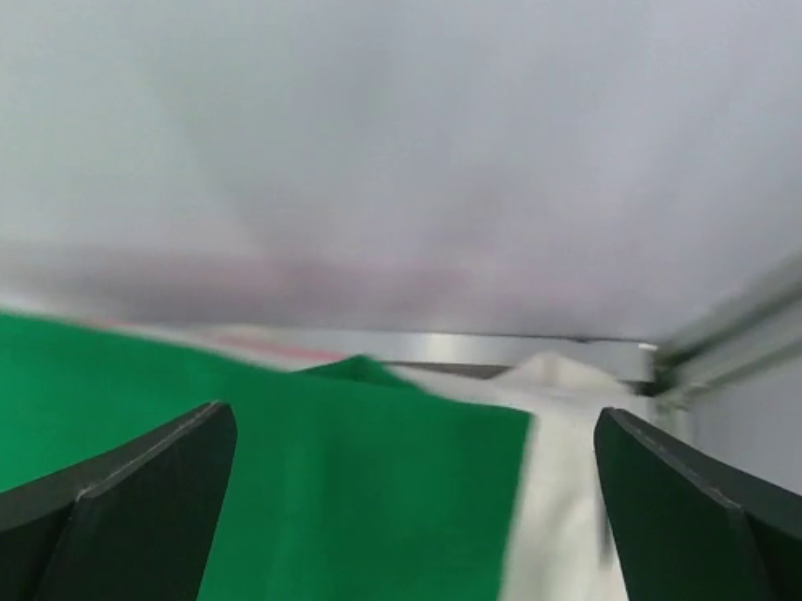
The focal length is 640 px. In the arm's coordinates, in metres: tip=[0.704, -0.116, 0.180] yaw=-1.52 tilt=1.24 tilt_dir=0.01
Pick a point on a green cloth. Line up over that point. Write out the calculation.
Green cloth: at (348, 596)
Going straight down, the gripper lands at: (390, 467)
Offset right in the image: about -0.011 m
Offset up in the image: about -0.039 m
Image right, in the arm's axes = (cos(yaw), sin(yaw)) = (cos(-1.52), sin(-1.52)) = (0.051, -0.999)
Image up, in the arm's axes = (-sin(yaw), cos(yaw)) = (0.999, 0.051)
Move = offset right * image right + offset up * image up = -0.011 * (0.051, -0.999) + (-0.039) * (0.999, 0.051) = (-0.040, 0.009) m
Goal = tip + move = (0.704, -0.116) + (-0.040, 0.009) = (0.664, -0.107) m
Length of the move = sqrt((-0.040)^2 + 0.009^2) = 0.041 m
Lined up already (within 0.02 m)? 0.041 >= 0.02, so no
